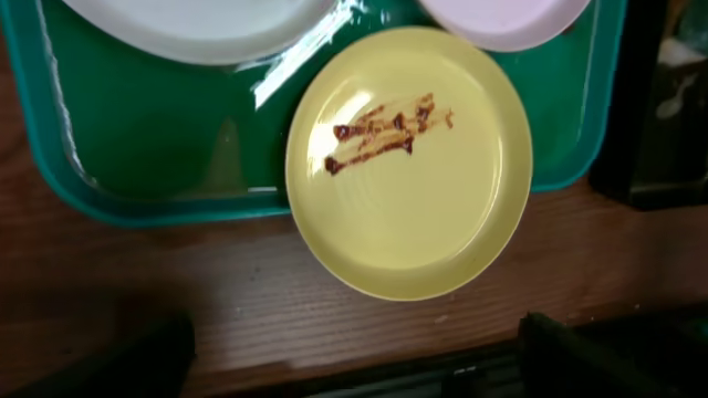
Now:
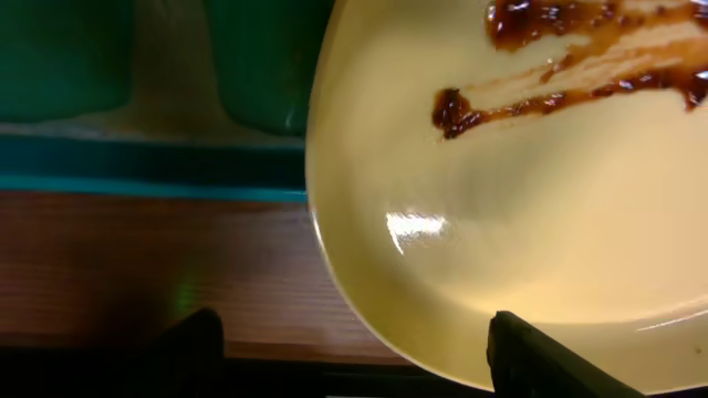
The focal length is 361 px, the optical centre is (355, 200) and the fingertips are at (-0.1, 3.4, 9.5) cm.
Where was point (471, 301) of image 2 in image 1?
[369, 262]
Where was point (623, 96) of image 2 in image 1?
[386, 152]
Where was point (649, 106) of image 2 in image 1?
[396, 155]
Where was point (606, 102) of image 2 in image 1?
[381, 155]
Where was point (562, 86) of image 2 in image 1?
[365, 151]
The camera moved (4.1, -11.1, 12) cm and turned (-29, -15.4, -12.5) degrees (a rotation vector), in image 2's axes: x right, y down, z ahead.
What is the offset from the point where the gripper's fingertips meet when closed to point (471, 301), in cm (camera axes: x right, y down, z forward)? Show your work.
In image 1: (369, 262)
Lens distortion: small
With the camera's turn undone = (369, 262) rotated by (29, 15.4, 12.5) degrees = (480, 86)
Parallax in y = 86 − 301 = -215 px
Pixels from centre = 86 − 200 = -114 px
Depth = (focal length × move down − pixels from centre × move ahead) / parallax = (361 × (-11.1) − (-114) × 12) / (-215) = (-4007.1 − (-1368)) / (-215) = -2639.1 / (-215) = 12.3 cm
Right of the camera = (x − centre x) × depth / focal length = (471 − 355) × 12.3 / 361 = 4.0 cm
Down from the camera = (y − centre y) × depth / focal length = (301 − 200) × 12.3 / 361 = 3.4 cm
Offset = (right, down, depth) − fingertips = (4.0, 3.4, 12.3) − (-0.1, 3.4, 9.5) = (4.1, 0.0, 2.8) cm
Between the fingers? no
